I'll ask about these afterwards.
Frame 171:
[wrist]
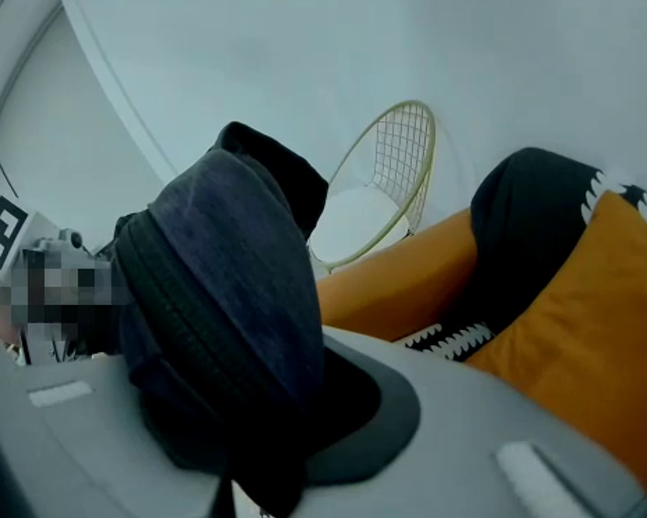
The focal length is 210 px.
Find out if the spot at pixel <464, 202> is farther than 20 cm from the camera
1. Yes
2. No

1

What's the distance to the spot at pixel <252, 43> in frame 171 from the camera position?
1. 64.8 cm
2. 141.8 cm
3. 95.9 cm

1

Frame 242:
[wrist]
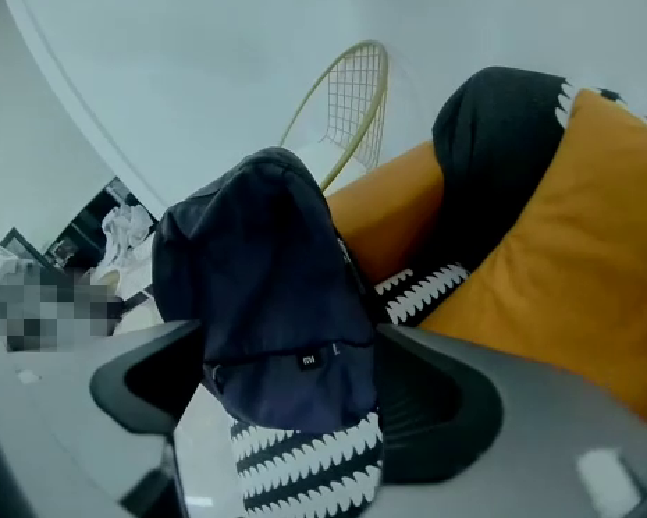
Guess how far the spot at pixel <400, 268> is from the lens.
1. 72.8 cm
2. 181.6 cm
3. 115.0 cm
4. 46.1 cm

4

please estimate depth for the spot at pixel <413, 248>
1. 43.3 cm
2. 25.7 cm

1

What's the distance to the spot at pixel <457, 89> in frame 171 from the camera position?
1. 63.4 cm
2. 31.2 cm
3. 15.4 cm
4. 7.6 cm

2

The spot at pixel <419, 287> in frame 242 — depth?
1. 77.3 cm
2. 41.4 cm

2

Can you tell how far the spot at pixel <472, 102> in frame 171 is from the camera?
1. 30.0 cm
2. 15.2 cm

1

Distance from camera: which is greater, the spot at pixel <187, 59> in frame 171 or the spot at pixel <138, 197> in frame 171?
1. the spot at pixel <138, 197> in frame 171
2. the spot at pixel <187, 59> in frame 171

1

